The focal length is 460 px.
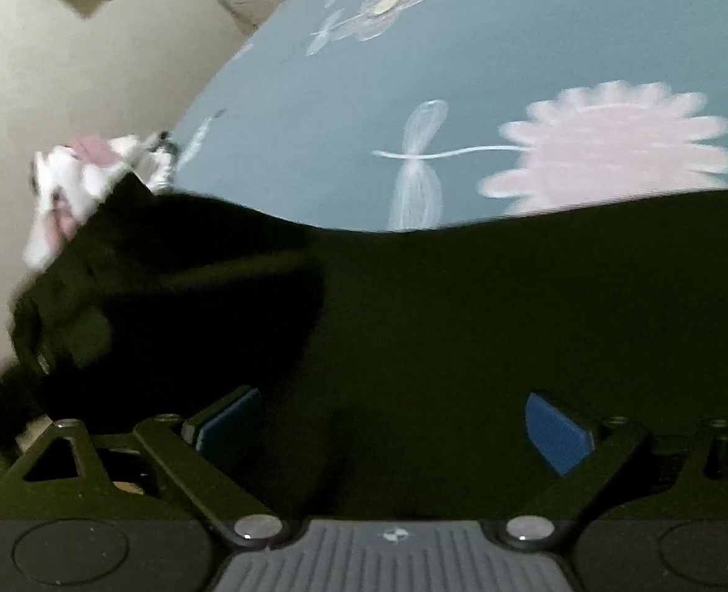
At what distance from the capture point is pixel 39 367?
17.2cm

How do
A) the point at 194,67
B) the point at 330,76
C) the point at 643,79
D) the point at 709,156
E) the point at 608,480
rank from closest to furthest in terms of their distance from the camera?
1. the point at 608,480
2. the point at 709,156
3. the point at 643,79
4. the point at 330,76
5. the point at 194,67

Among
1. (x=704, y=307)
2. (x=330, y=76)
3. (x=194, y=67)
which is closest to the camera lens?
(x=704, y=307)

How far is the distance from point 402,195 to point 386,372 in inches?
5.81

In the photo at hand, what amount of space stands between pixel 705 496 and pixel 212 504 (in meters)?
0.08

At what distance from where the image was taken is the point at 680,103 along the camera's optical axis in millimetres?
200

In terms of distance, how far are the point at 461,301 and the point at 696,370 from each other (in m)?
0.11

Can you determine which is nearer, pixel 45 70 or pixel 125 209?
pixel 125 209

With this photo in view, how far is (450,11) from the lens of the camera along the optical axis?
0.43 metres

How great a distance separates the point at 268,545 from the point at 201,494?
18 millimetres

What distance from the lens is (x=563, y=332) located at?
169 mm

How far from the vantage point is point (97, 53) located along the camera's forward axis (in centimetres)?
131.3

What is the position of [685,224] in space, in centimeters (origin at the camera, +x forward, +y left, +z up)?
(16.1, -13.8, 3.1)

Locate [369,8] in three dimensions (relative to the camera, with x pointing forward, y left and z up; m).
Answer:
(0.594, 0.000, 0.432)

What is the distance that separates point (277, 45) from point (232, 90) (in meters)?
0.13

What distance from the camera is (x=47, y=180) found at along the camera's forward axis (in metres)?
0.69

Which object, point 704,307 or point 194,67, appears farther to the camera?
point 194,67

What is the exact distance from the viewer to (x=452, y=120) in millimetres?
323

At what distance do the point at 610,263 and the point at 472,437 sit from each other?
93mm

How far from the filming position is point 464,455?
0.575ft

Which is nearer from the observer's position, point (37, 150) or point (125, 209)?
point (125, 209)

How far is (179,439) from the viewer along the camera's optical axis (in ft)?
0.29

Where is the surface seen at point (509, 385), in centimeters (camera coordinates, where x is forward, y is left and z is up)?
(17.6, -5.8, -3.6)
